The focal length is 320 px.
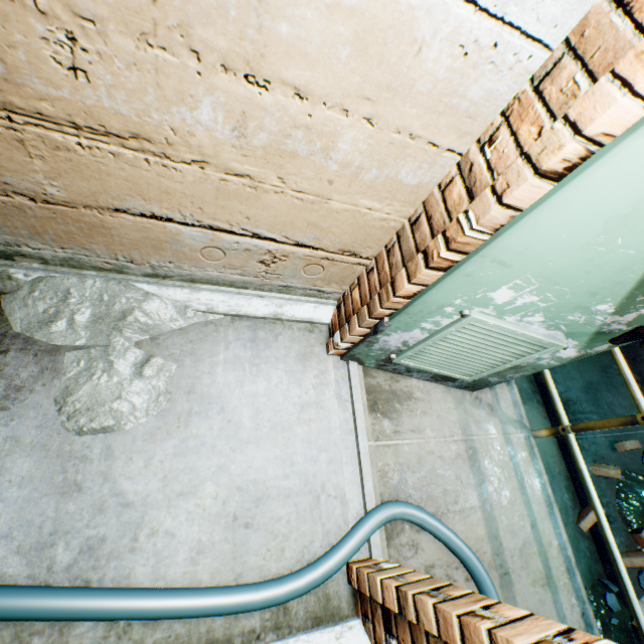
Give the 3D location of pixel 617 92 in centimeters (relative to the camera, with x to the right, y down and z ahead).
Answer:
(64, -50, 70)

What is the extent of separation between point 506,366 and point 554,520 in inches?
49.2

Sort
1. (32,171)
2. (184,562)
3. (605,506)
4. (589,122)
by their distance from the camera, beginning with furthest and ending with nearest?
(605,506) → (184,562) → (32,171) → (589,122)

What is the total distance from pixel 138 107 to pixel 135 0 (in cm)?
25

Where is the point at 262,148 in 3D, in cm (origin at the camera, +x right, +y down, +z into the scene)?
(-20, -57, 106)

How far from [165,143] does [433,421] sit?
6.83ft

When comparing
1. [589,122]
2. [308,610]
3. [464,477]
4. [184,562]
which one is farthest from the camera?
[464,477]

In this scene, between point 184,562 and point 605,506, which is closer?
point 184,562

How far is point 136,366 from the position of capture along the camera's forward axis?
5.21 ft

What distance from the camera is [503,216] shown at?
1.00m

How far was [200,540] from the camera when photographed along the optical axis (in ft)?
4.67

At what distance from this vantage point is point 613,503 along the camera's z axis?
3.60m

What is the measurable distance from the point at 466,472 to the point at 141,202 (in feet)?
7.62

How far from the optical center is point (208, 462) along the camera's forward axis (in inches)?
61.6

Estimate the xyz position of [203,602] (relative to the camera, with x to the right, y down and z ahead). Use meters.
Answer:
(-0.47, 1.11, 1.27)

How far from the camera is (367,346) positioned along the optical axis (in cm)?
186

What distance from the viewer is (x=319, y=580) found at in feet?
4.77

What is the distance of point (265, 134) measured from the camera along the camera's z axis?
101 cm

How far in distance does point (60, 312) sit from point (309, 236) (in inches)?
48.9

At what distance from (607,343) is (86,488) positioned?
97.3 inches

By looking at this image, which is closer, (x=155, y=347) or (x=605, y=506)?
(x=155, y=347)

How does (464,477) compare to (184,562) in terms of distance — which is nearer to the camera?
(184,562)

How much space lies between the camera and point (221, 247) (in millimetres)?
1489
